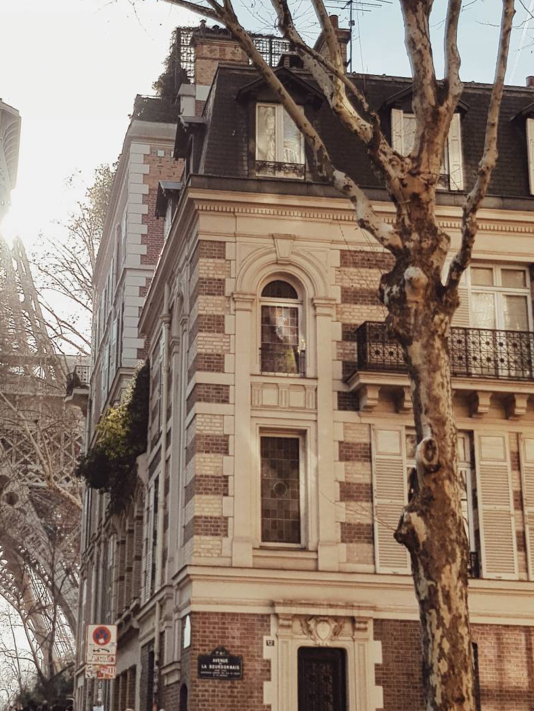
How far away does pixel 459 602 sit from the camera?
16884 mm

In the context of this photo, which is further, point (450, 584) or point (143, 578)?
point (143, 578)

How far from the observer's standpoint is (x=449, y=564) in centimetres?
1695

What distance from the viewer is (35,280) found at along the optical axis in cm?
5613

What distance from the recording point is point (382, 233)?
17.4 m

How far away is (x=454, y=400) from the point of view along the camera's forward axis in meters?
24.9

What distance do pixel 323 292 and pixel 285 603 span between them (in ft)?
18.8

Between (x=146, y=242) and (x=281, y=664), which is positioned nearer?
(x=281, y=664)

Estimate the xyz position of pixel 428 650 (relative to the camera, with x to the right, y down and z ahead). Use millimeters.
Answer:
(1926, 3553, 17022)

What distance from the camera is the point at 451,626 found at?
663 inches

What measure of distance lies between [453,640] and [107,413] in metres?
20.0

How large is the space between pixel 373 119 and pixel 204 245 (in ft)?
24.7

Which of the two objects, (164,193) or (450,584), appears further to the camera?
(164,193)

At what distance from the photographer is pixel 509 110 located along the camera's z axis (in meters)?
27.7

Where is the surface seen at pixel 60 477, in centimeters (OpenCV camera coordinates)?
(-737, 436, 4898)

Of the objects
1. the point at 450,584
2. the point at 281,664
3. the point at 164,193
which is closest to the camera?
the point at 450,584

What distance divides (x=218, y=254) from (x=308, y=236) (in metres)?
1.72

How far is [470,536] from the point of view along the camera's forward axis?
2473 cm

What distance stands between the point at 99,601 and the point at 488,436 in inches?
808

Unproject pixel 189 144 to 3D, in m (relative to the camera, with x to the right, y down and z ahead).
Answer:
(-1.65, -4.49, 29.10)

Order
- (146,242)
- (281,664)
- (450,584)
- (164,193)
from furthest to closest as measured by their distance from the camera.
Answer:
(146,242) > (164,193) > (281,664) > (450,584)

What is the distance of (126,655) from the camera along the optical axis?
3549 centimetres

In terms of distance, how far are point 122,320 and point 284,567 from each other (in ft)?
58.6
